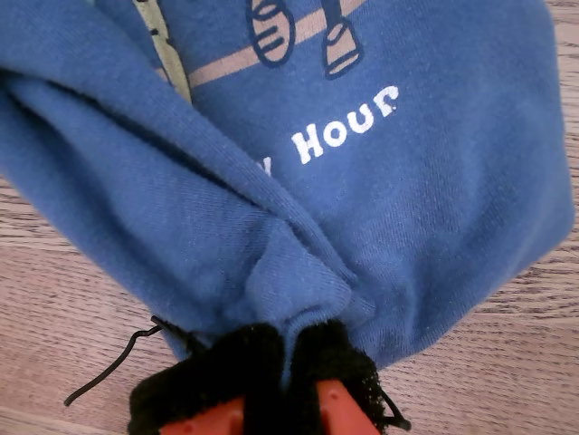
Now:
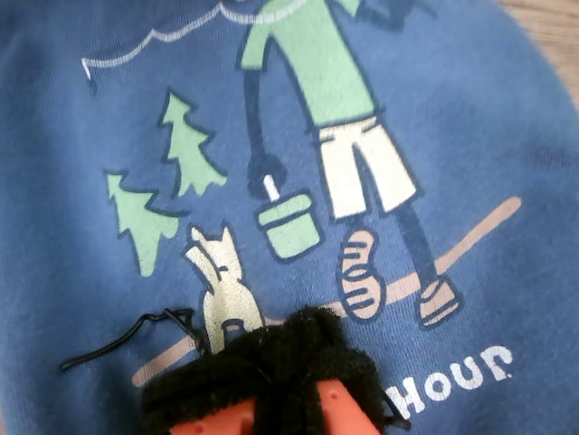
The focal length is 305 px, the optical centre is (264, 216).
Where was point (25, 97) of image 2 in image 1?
out of view
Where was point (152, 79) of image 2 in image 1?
out of view
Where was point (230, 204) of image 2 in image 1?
out of view
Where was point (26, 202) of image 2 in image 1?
out of view
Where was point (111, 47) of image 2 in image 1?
out of view
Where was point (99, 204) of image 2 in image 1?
out of view
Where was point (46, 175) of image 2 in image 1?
out of view
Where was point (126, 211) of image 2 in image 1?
out of view
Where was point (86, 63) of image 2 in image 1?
out of view
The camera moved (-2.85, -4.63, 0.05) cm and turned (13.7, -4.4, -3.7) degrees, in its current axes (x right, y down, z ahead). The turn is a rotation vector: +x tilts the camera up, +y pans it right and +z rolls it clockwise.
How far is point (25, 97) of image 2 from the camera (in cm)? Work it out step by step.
Same point in image 1: out of view, so can't triangulate
Estimated depth ≈ 11.6 cm
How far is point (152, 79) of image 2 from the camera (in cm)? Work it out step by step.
Same point in image 1: out of view, so can't triangulate
Estimated depth ≈ 11.0 cm
